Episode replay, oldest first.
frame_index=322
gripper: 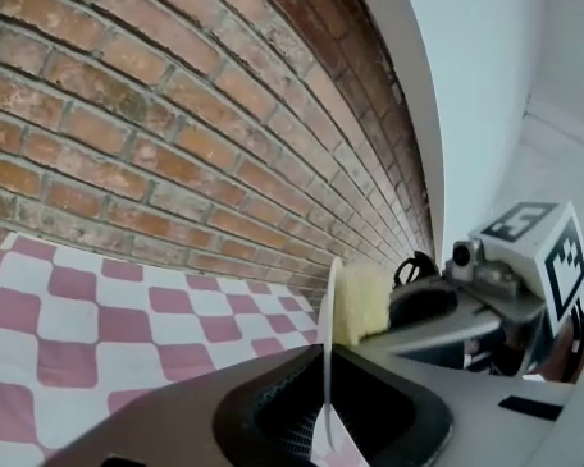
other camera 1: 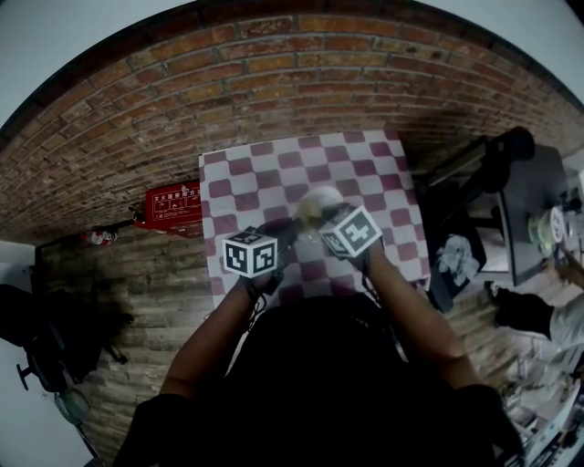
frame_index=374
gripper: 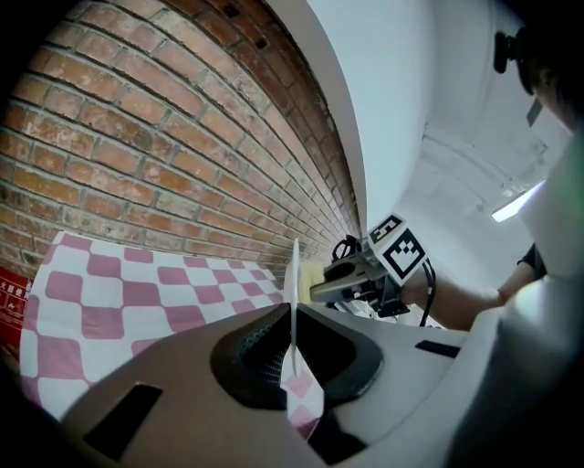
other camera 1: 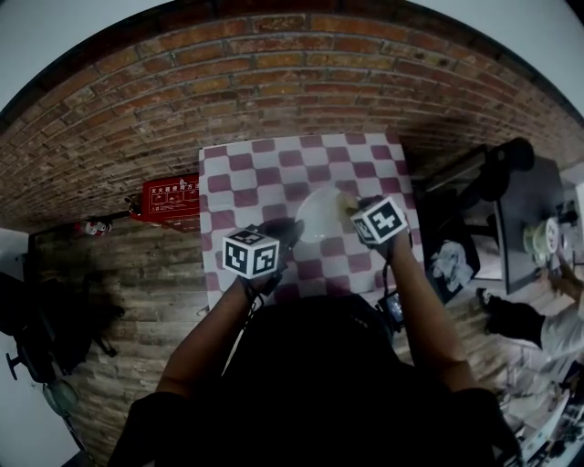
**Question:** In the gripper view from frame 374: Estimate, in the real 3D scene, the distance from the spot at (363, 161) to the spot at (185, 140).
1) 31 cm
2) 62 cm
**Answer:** 2) 62 cm

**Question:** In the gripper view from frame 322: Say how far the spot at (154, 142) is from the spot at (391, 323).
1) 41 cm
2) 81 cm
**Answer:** 1) 41 cm

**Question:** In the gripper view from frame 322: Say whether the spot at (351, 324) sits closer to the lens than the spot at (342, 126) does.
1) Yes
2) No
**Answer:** 1) Yes

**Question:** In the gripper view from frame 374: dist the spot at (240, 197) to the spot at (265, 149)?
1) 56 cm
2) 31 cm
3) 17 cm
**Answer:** 3) 17 cm

